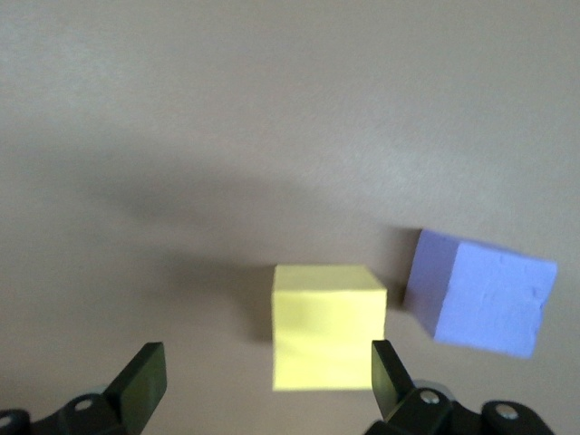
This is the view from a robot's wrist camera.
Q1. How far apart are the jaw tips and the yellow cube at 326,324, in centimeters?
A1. 4.6 centimeters

